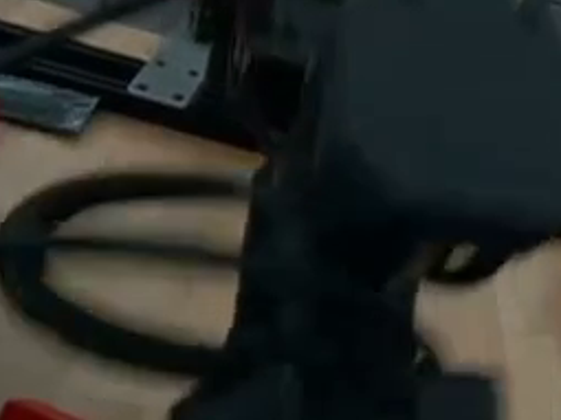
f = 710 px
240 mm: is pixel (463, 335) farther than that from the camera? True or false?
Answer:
True
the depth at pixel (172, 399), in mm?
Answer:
Its depth is about 389 mm.
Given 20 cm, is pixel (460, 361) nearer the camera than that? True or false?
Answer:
False
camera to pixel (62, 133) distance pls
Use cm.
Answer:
Roughly 58.4 cm.
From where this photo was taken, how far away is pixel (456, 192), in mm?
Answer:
About 138 mm.
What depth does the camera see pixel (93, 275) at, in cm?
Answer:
45.8 cm or so.
